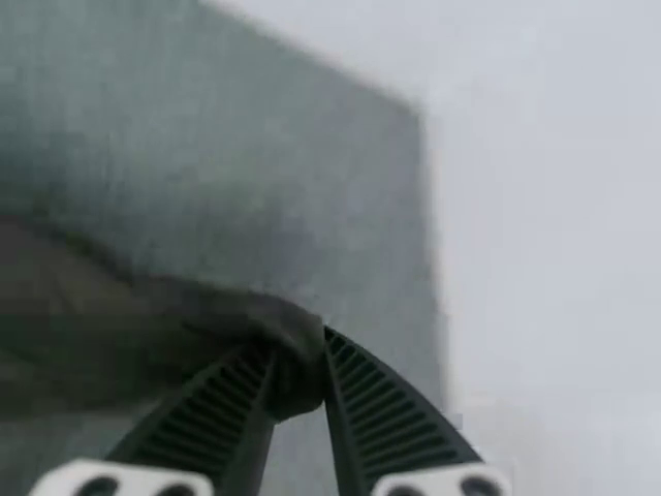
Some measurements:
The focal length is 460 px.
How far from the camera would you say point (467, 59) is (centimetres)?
56.0 centimetres
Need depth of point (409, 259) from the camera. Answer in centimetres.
52.5 centimetres
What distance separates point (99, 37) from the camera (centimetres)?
36.6 centimetres
